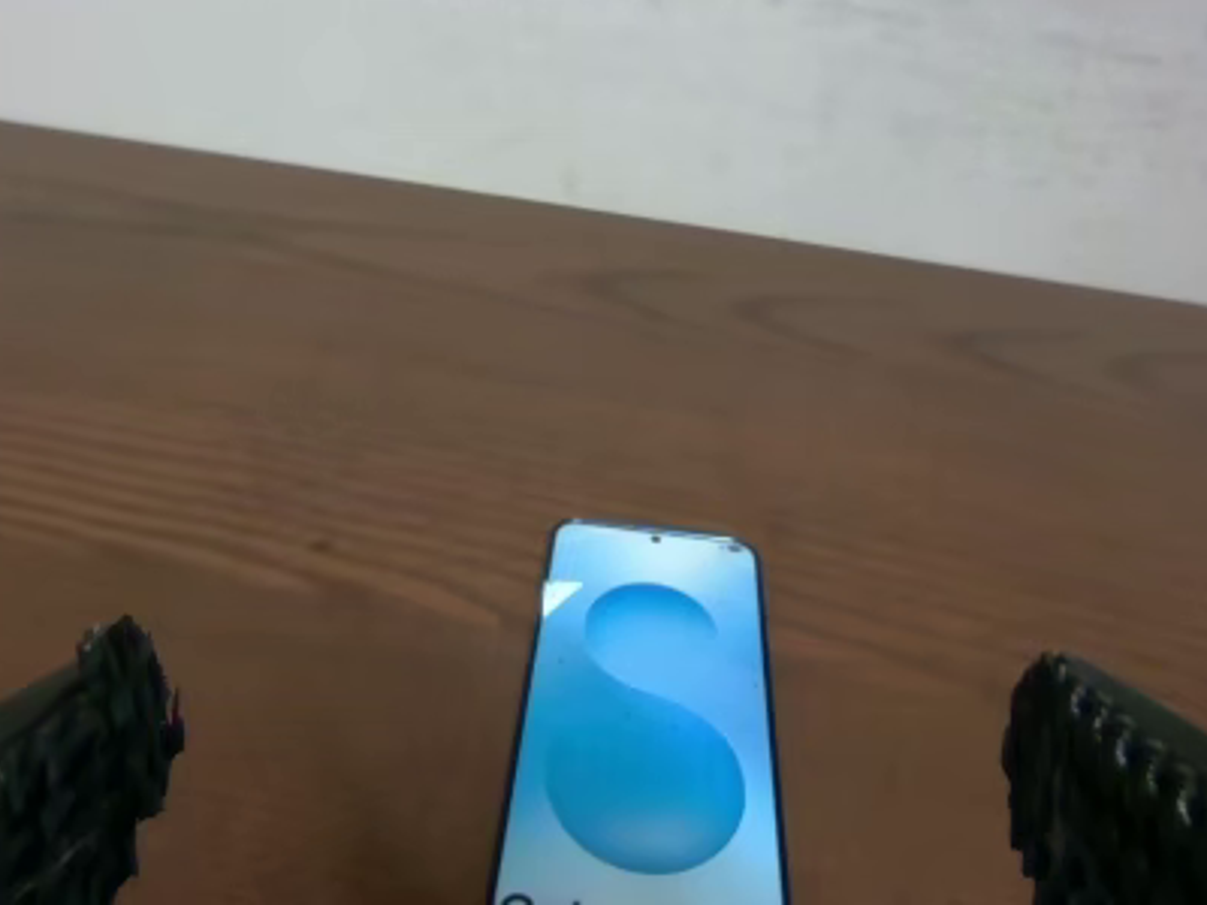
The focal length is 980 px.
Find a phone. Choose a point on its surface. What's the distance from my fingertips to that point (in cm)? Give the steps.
Where the fingertips would meet: at (580, 711), depth ~ 9.5 cm
Phone: at (638, 816), depth ~ 25.9 cm
Forward = object depth - fingertip depth = 25.9 - 9.5 = 16.4 cm
Right of the fingertips ~ 1.4 cm
Down from the fingertips ~ 8.6 cm
Straight-line distance = sqrt(forward**2 + right**2 + down**2) = sqrt(16.4**2 + 1.4**2 + 8.6**2) = 18.6 cm
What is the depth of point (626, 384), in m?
0.45
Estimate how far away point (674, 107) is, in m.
0.58
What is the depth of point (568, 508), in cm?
37.6
